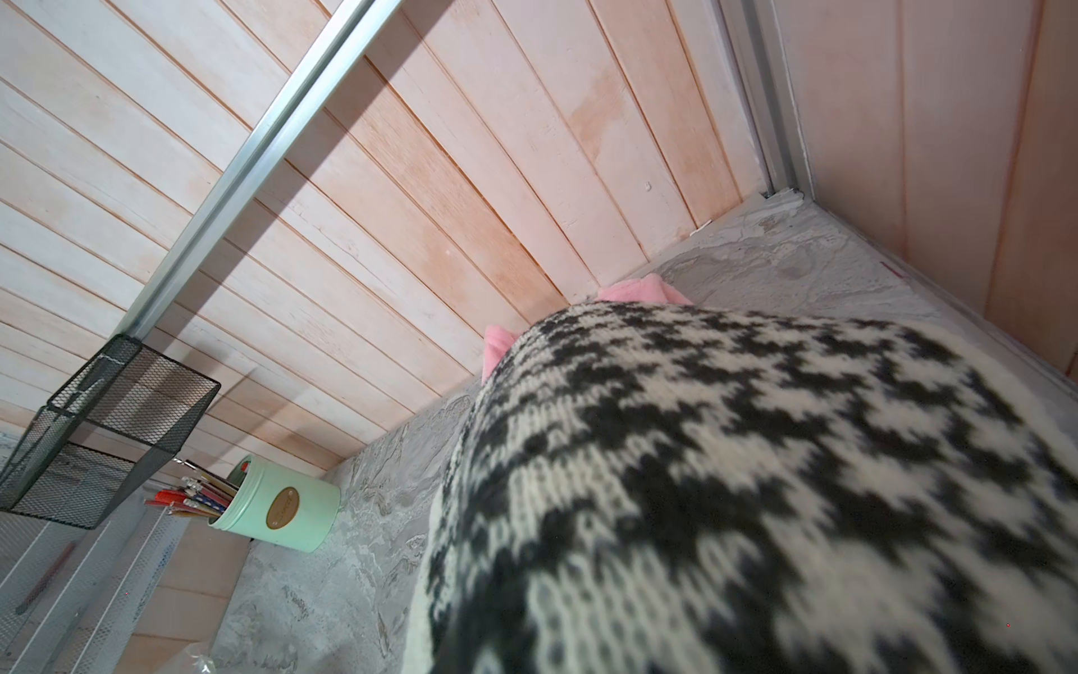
In the real world, the longest dimension of the mint green pencil cup at column 282, row 509 is about 0.146 metres.
From the viewpoint of this photo, the mint green pencil cup at column 282, row 509 is 0.579 metres away.
